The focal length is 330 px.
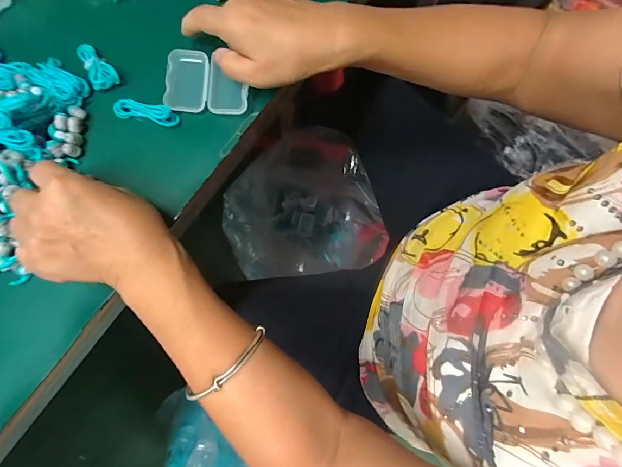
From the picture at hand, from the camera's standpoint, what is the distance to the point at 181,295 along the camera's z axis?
0.22m

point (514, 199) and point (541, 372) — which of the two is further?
point (514, 199)

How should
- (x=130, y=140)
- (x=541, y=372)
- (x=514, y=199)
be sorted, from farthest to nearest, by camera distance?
(x=130, y=140), (x=514, y=199), (x=541, y=372)

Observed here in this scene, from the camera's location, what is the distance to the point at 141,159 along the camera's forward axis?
29.9cm

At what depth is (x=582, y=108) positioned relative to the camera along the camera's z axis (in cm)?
26.5

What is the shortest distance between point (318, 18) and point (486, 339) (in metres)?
0.27

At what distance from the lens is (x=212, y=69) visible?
0.30m

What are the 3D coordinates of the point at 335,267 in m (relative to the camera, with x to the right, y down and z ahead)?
(0.059, 0.084, 0.806)

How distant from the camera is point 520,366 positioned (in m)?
0.20

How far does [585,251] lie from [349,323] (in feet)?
0.99

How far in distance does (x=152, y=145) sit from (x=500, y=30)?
314 mm

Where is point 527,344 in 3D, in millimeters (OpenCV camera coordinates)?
(133, 68, 202)

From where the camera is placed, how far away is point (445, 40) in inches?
10.71

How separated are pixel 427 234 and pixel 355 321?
0.17 meters

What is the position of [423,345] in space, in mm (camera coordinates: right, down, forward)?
(102, 102, 299)

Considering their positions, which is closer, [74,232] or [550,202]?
[74,232]

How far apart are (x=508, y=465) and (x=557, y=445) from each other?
0.03 meters

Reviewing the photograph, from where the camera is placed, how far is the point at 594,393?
0.16m

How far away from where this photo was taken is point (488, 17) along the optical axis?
0.28 m

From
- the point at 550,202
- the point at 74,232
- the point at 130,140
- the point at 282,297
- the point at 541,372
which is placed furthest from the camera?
the point at 282,297

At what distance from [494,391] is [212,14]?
1.111 ft

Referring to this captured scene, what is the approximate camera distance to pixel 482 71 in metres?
0.29

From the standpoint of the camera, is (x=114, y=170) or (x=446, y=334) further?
(x=114, y=170)
